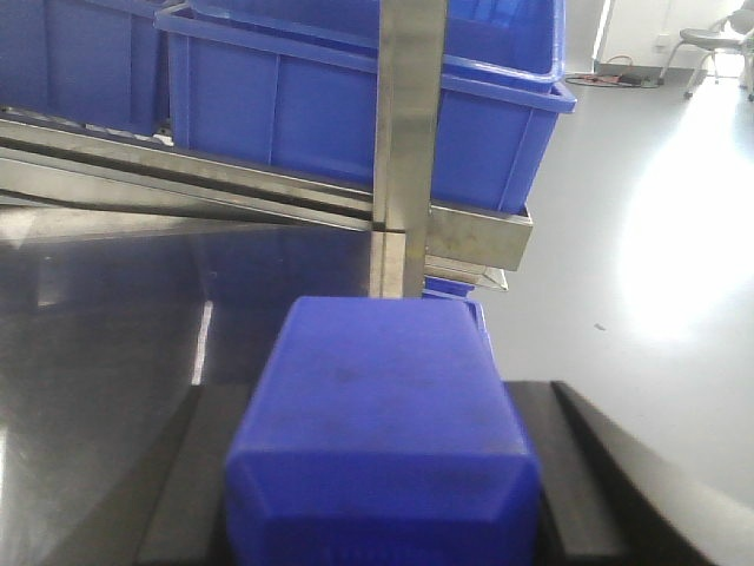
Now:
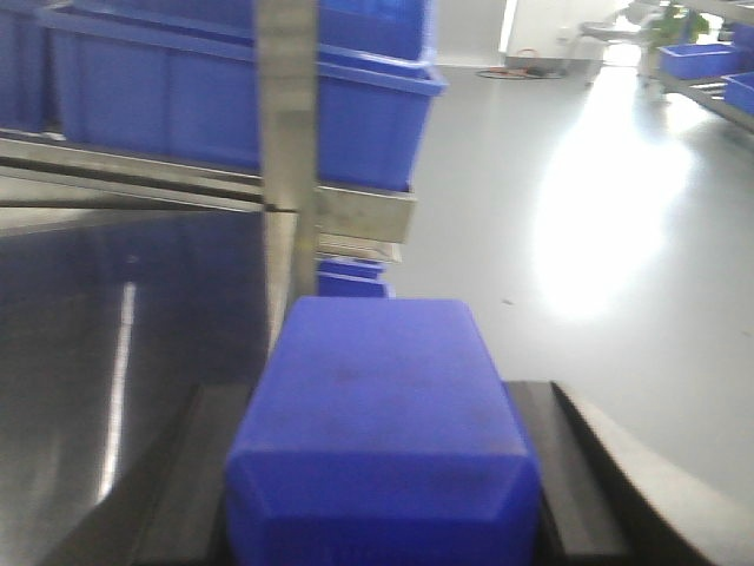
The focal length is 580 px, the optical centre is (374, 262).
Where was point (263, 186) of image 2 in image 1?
[372, 203]
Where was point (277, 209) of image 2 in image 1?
[385, 228]
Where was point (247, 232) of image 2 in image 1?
[352, 251]
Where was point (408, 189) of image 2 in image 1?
[523, 212]
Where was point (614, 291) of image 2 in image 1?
[717, 323]
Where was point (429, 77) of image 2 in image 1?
[557, 92]
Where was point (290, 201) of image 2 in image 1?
[400, 219]
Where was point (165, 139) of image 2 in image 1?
[273, 149]
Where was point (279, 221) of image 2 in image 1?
[387, 240]
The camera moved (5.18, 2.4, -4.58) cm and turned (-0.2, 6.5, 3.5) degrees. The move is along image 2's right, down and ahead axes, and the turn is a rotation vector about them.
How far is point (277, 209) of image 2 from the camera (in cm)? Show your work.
In image 1: (385, 228)
Lens distortion: small
Without the rotation = (385, 228) rotated by (0.2, -6.5, -3.5) degrees = (317, 227)
Shift in x = 317 - 277 = 40 px
Pixels from centre = 317 - 374 = -57 px
Depth = (focal length * move right - pixels from centre * move ahead) / shift = (580 * 5.18 - (-57) * (-4.58)) / 40 = (3004.4 - 261.06) / 40 = 2743.34 / 40 = 68.6 cm
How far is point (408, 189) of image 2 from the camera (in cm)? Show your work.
In image 1: (523, 212)
Lens distortion: small
Without the rotation = (523, 212) rotated by (0.2, -6.5, -3.5) degrees = (451, 204)
Shift in x = 451 - 408 = 43 px
Pixels from centre = 451 - 374 = 77 px
Depth = (focal length * move right - pixels from centre * move ahead) / shift = (580 * 5.18 - 77 * (-4.58)) / 43 = (3004.4 - (-352.66)) / 43 = 3357.06 / 43 = 78.1 cm
